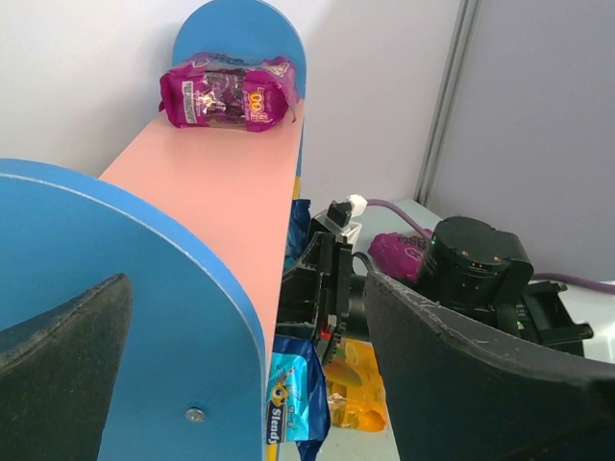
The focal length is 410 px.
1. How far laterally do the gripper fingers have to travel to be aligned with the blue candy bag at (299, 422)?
right by 3.5 centimetres
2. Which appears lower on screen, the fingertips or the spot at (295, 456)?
the spot at (295, 456)
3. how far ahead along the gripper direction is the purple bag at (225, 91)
35.8 centimetres
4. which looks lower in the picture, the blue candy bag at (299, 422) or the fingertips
the blue candy bag at (299, 422)
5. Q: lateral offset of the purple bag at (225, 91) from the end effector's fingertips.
left by 2.9 centimetres
